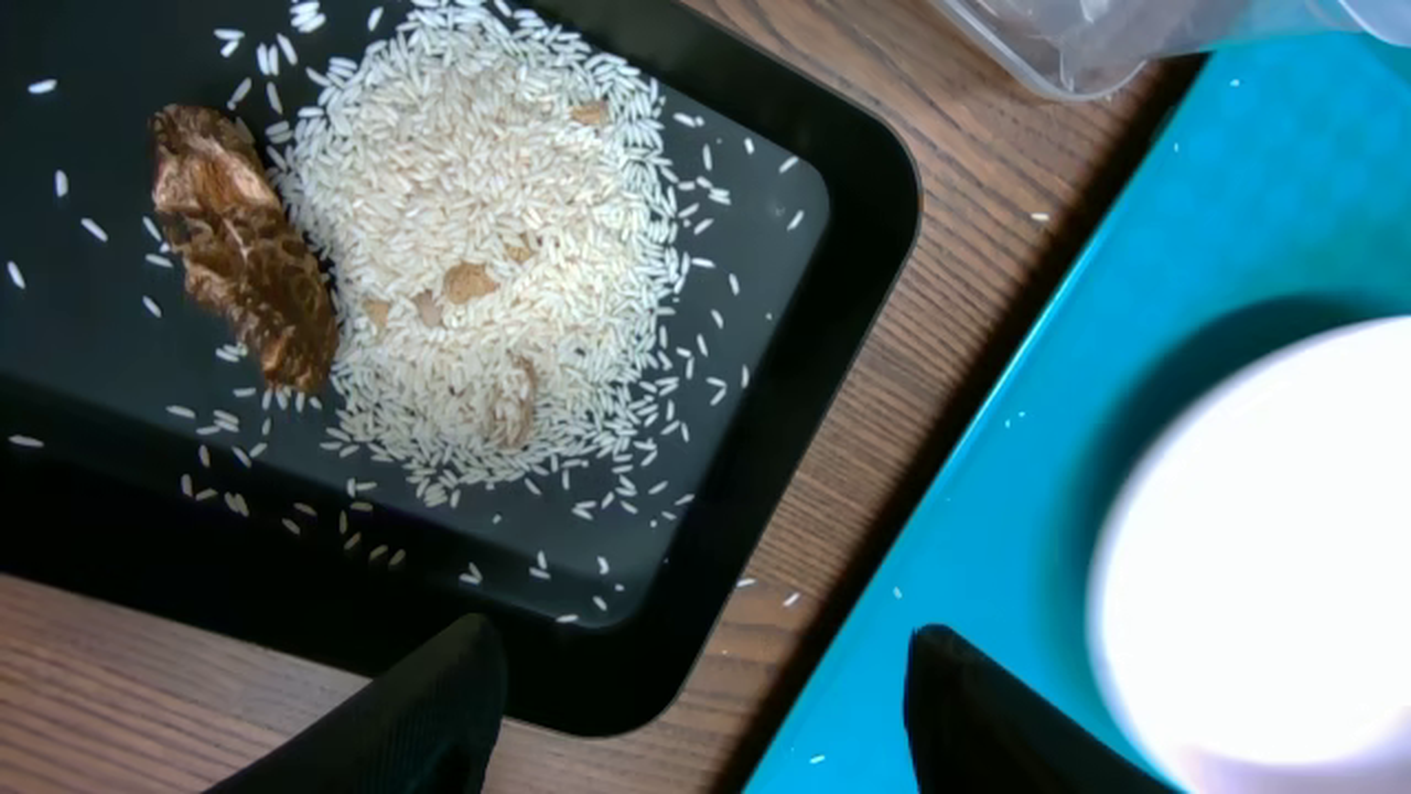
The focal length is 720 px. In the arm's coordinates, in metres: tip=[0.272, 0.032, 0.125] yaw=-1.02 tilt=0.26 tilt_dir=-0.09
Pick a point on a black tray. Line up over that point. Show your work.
Black tray: at (120, 541)
Going straight down, the gripper lands at: (636, 406)
Gap right in the image ≈ -0.143 m
Gap up in the image ≈ -0.033 m
Image right, in the arm's axes = (cos(yaw), sin(yaw)) = (cos(-1.02), sin(-1.02)) = (0.523, -0.852)
Image up, in the arm's axes = (-sin(yaw), cos(yaw)) = (0.852, 0.523)
Move = gap right * image right + gap up * image up = -0.143 * (0.523, -0.852) + (-0.033) * (0.852, 0.523) = (-0.103, 0.105) m
Target = tip + move = (0.272, 0.032) + (-0.103, 0.105) = (0.169, 0.137) m
Length of the move = sqrt((-0.103)^2 + 0.105^2) = 0.147 m
Lined up already (within 0.02 m)? 0.147 >= 0.02, so no
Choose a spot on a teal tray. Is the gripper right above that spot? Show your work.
Teal tray: at (1246, 254)
Going straight down, the gripper lands at: (636, 406)
Gap right in the image ≈ 0.205 m
Gap up in the image ≈ 0.047 m
Image right, in the arm's axes = (cos(yaw), sin(yaw)) = (cos(-1.02), sin(-1.02)) = (0.523, -0.852)
Image up, in the arm's axes = (-sin(yaw), cos(yaw)) = (0.852, 0.523)
Move = gap right * image right + gap up * image up = 0.205 * (0.523, -0.852) + 0.047 * (0.852, 0.523) = (0.147, -0.150) m
Target = tip + move = (0.272, 0.032) + (0.147, -0.150) = (0.419, -0.118) m
Length of the move = sqrt(0.147^2 + (-0.150)^2) = 0.210 m
Lined up (within 0.02 m)? 0.210 >= 0.02, so no
